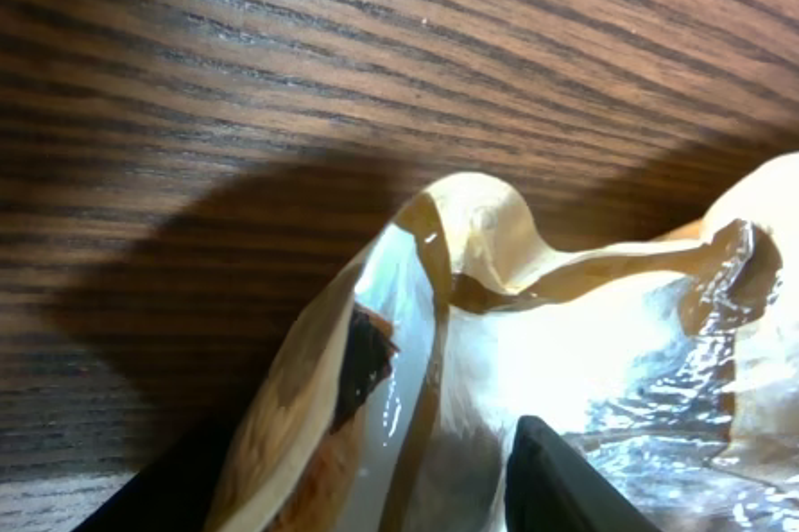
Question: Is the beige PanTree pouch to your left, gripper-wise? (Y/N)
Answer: N

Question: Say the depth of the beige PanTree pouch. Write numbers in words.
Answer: Twelve centimetres

